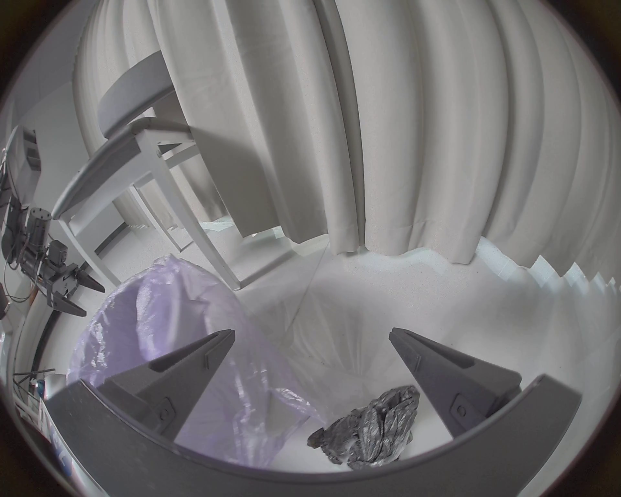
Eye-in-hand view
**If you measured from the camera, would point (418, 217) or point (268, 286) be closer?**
point (418, 217)

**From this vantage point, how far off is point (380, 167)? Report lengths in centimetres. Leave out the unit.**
25.7

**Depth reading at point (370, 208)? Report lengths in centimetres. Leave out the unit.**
32.7

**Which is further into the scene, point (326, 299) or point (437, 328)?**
point (326, 299)

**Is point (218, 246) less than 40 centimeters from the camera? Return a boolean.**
false

